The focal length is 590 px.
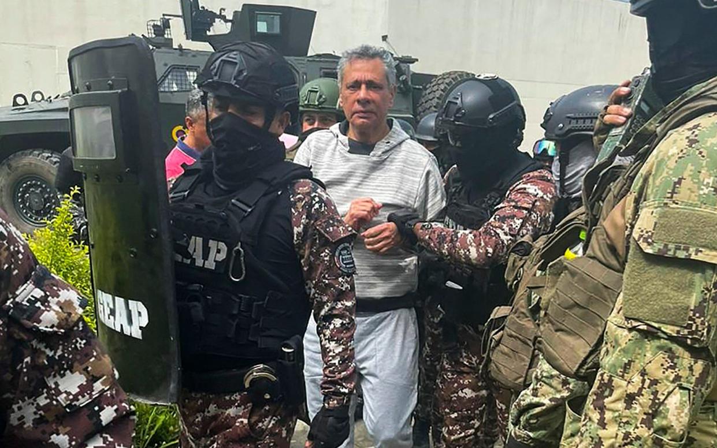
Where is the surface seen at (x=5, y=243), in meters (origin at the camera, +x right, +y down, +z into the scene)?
(-0.57, 0.03, 0.95)

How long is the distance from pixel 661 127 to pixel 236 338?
125 centimetres

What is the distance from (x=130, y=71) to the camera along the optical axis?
1.51 m

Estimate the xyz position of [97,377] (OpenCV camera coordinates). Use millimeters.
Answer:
(-448, 263, 1021)

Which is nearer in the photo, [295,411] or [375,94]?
[295,411]

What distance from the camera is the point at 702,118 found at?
1074 millimetres

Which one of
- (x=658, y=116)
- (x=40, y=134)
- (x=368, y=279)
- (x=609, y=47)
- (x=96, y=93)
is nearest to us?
(x=658, y=116)

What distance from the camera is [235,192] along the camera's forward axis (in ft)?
6.02

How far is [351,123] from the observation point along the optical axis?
8.30ft

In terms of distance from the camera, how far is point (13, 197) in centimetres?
668

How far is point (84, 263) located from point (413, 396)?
170 centimetres

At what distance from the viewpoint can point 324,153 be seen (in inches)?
102

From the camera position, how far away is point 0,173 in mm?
6727

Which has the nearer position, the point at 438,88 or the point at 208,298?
the point at 208,298

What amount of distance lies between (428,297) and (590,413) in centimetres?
157

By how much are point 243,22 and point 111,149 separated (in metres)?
7.27

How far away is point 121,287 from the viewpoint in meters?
1.68

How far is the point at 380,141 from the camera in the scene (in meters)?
2.54

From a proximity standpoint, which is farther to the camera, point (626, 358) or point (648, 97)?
point (648, 97)

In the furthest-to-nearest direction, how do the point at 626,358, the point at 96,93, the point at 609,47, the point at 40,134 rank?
1. the point at 609,47
2. the point at 40,134
3. the point at 96,93
4. the point at 626,358

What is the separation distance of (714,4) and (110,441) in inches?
56.7

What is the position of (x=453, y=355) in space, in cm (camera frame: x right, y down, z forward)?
(42, 58, 261)

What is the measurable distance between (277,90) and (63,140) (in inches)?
238
